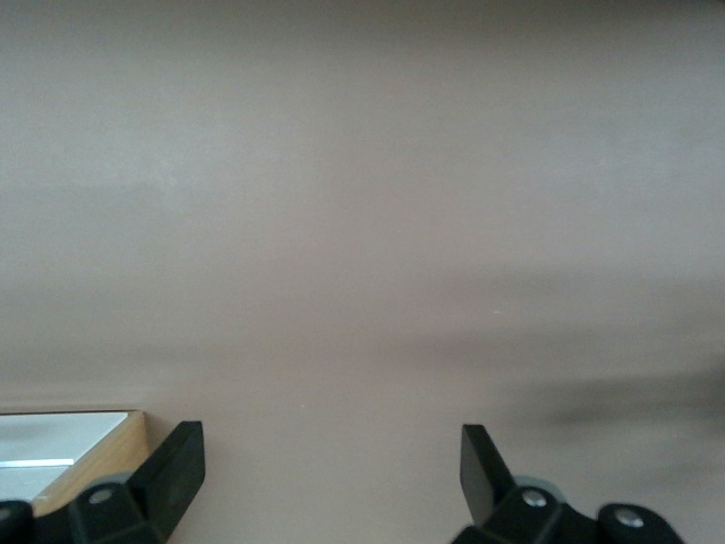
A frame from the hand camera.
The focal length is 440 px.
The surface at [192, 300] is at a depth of 51.4 centimeters.
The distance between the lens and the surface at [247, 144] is 48.8 centimeters.
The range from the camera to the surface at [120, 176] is 49.3 centimeters.
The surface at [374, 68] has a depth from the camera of 47.6 centimeters.
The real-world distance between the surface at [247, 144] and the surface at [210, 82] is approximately 7.7 centimeters.
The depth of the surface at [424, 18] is 46.9 centimeters.
